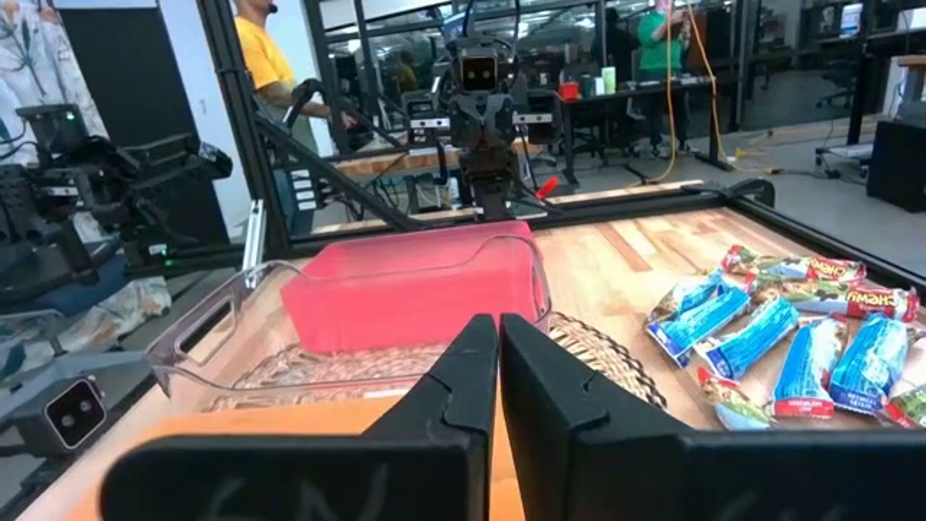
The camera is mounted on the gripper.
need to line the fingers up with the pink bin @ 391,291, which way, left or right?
That's left.
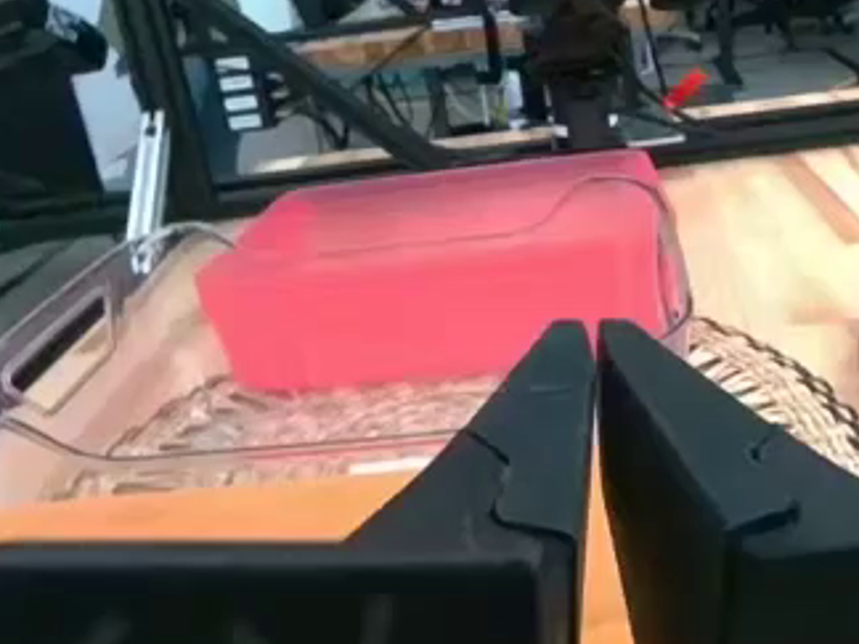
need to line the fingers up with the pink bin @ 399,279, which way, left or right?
That's left.
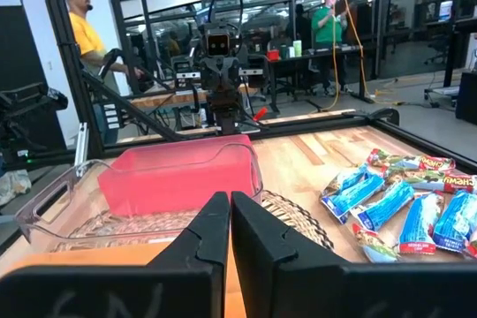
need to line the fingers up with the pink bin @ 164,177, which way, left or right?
That's left.
